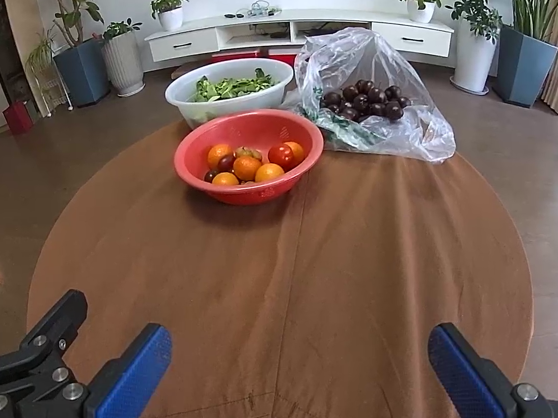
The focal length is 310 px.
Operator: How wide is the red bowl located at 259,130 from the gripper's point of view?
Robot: Approx. 7.3 inches
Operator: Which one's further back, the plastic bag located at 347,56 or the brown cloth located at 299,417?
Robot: The plastic bag
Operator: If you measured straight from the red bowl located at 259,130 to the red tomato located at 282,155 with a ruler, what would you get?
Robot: Approx. 4.2 inches
